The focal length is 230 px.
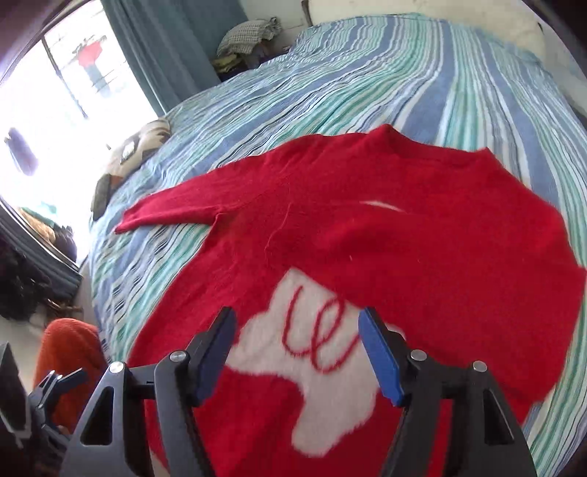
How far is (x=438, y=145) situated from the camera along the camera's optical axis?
0.226m

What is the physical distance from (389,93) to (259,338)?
1.596 ft

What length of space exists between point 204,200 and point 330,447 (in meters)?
0.306

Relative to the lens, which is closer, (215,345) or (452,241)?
(215,345)

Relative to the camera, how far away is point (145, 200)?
37.7 cm

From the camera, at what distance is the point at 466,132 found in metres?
0.222

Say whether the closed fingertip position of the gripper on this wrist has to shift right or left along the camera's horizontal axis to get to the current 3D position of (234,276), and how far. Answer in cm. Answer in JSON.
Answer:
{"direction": "left", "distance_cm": 5.6}

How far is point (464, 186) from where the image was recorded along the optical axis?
6.89 inches

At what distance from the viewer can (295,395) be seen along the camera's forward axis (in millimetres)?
126

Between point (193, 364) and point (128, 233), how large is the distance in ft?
1.309

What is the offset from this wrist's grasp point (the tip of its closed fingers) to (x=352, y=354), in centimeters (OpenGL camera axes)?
(3.6, -2.9, -0.3)

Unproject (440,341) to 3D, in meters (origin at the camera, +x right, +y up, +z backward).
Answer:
(0.093, -0.056, -0.115)

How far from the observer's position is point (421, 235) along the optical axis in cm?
15.7

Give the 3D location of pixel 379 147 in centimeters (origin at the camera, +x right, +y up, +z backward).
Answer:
(10.1, 12.8, -23.7)

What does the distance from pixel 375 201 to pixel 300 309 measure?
115 millimetres

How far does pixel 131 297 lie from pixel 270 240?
21.9 centimetres

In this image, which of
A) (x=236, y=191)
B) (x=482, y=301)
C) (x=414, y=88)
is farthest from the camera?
(x=414, y=88)

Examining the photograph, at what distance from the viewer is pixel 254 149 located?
334mm

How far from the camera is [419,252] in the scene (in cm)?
15.2

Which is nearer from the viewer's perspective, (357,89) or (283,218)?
(283,218)

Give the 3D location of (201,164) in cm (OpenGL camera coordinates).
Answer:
(-17.2, 16.4, -37.1)

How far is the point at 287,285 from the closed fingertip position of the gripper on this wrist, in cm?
4.9

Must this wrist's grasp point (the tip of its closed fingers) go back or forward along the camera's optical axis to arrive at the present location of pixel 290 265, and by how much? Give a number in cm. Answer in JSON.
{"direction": "forward", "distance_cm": 5.6}

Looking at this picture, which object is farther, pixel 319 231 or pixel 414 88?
pixel 414 88

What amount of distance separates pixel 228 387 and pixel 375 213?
0.179 meters

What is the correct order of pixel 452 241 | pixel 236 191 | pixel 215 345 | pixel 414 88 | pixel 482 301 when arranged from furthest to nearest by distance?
pixel 414 88, pixel 236 191, pixel 452 241, pixel 482 301, pixel 215 345

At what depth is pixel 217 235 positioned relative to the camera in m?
0.241
